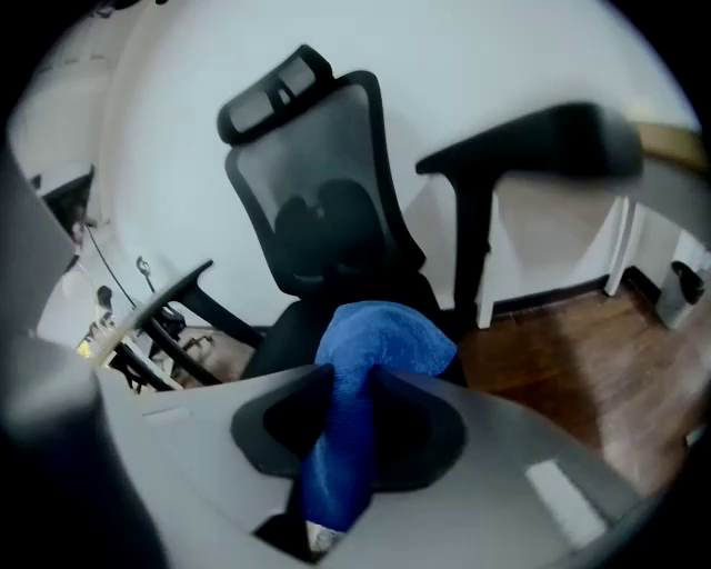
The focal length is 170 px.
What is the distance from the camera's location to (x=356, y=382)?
93 mm

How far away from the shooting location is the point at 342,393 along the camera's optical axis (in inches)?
3.62

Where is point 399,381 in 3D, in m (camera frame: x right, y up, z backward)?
(0.021, -0.050, -0.076)

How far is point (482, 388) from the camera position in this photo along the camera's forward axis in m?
0.487

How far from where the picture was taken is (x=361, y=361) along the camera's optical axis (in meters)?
0.096

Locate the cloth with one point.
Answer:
(371, 356)

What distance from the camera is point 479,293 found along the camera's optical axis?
1.813 feet

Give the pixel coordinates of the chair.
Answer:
[322,222]

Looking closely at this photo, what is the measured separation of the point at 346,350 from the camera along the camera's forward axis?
0.325ft

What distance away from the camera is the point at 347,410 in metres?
0.089

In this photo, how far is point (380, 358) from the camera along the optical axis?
0.098 m
